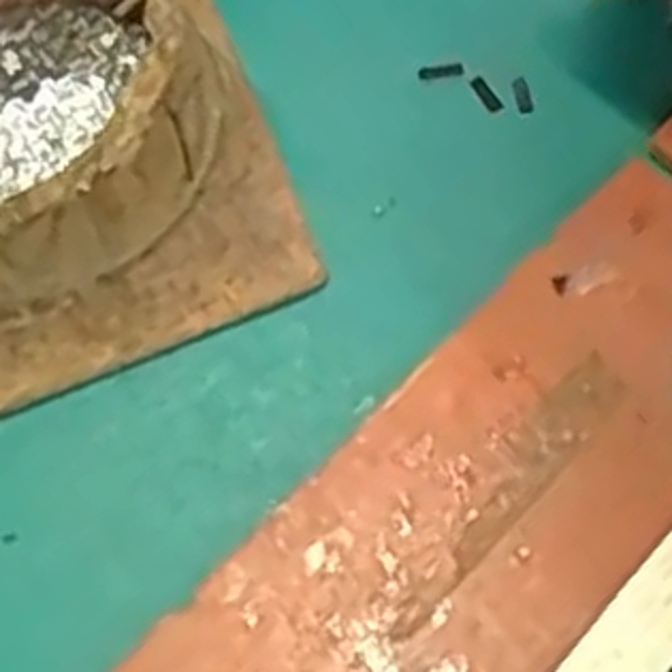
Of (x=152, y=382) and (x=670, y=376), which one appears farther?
(x=152, y=382)

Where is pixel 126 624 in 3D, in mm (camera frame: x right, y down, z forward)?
(-39, 54, 268)

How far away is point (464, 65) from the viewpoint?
30.9cm

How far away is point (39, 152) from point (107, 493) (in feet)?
0.24

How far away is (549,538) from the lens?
0.835ft

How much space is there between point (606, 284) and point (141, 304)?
0.10m

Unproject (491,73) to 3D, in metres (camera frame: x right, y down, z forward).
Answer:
(0.035, -0.059, 0.307)

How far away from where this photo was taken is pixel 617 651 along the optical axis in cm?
21.3

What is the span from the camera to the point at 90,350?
0.947 feet

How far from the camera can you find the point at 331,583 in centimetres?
25.8

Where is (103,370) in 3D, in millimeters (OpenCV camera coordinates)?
(-47, 7, 288)

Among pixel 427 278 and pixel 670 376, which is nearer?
pixel 670 376

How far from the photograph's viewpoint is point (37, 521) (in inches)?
11.02

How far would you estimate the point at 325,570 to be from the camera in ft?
0.85

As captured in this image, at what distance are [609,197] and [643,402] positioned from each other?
0.05m

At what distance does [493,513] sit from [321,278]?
64mm

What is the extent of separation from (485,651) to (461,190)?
0.330 ft

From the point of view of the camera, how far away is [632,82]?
0.30 metres

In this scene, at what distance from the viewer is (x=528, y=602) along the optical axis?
0.25m
